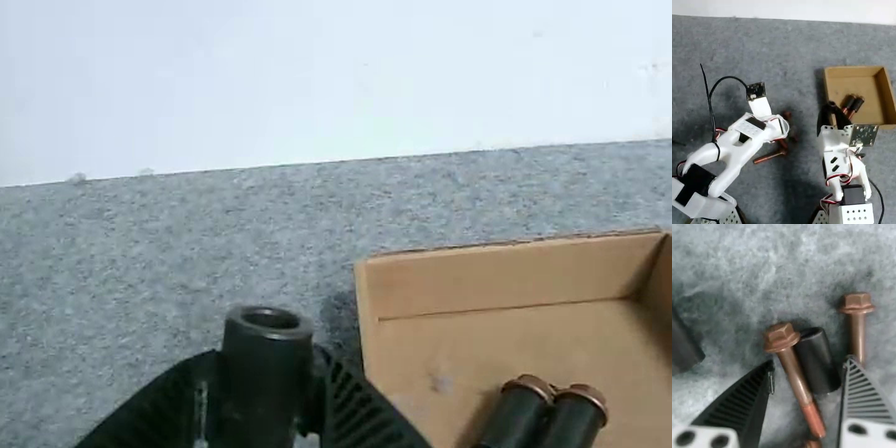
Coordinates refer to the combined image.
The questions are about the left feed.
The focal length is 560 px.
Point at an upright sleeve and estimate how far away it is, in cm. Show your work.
Pixel: (255, 411)
Endpoints: (207, 391), (308, 407)
Size in the image = √((308 − 207)² + (407 − 391)²) = 102 px
True size ≈ 2.2 cm
Depth = focal length × true size ÷ size in the image = 560 × 2.2 ÷ 102 = 12.1 cm
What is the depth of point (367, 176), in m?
0.429
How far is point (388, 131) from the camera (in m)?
0.437
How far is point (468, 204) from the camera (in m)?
0.380
